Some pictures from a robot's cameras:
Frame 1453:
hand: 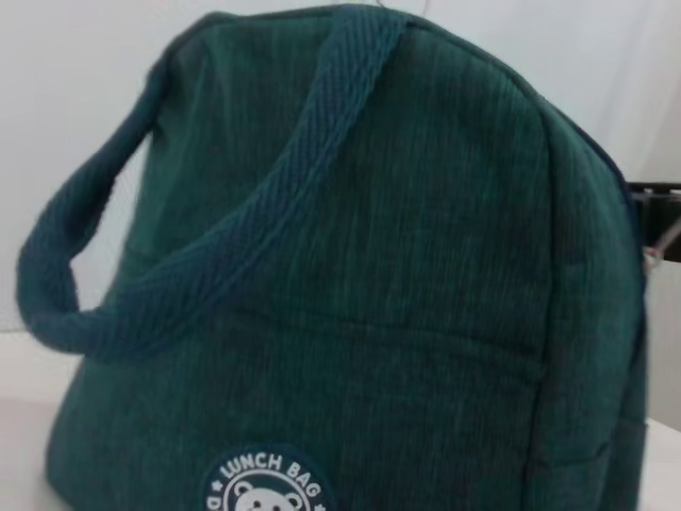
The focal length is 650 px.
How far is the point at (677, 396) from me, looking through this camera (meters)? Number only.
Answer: 1.49
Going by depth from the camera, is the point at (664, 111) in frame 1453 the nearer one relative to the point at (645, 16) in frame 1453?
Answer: No.
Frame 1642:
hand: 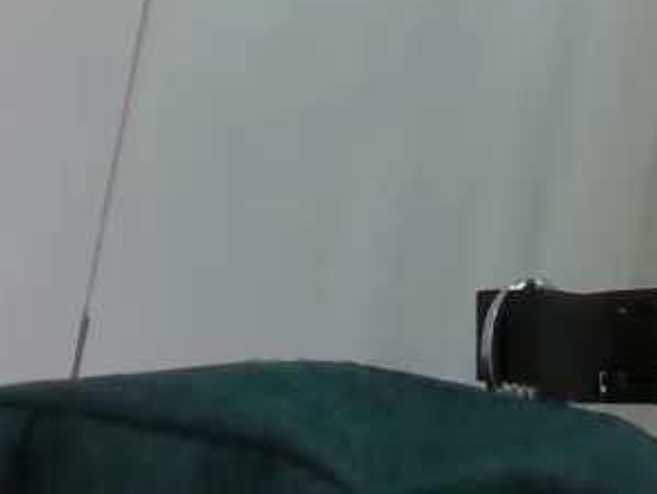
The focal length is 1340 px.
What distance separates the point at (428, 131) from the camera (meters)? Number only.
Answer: 0.95
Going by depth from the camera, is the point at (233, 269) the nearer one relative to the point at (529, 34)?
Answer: Yes.
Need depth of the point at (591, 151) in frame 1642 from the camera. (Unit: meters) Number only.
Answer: 1.35
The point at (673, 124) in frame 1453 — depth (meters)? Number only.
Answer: 1.49
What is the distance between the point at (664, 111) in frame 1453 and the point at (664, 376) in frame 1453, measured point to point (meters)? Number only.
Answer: 0.60
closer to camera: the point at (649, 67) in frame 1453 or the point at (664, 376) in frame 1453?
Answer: point at (649, 67) in frame 1453
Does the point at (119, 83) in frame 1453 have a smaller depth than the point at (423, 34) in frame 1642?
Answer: Yes.
